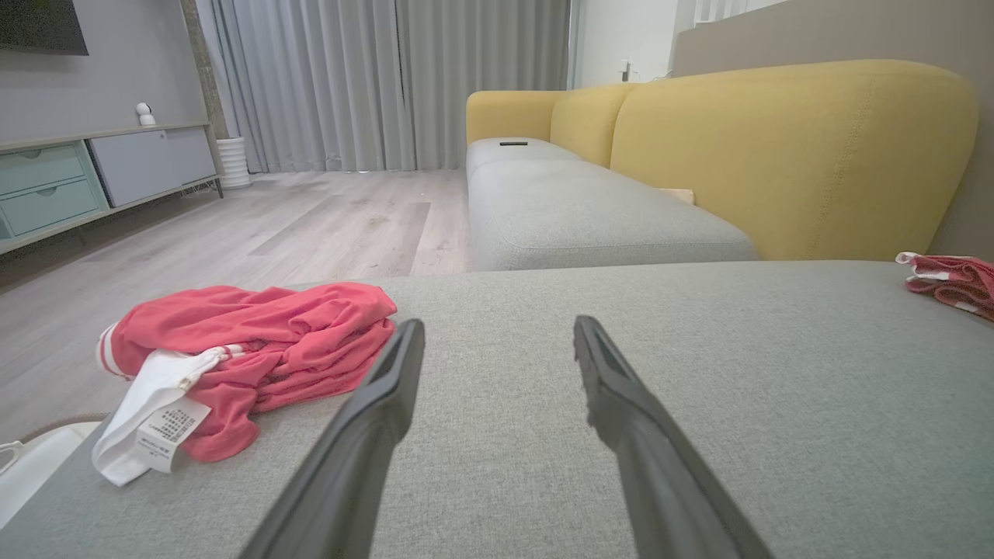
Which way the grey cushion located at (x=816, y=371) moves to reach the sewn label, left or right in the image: left.
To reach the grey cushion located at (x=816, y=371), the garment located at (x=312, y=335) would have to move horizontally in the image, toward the right.
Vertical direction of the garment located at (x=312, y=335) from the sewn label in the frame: up
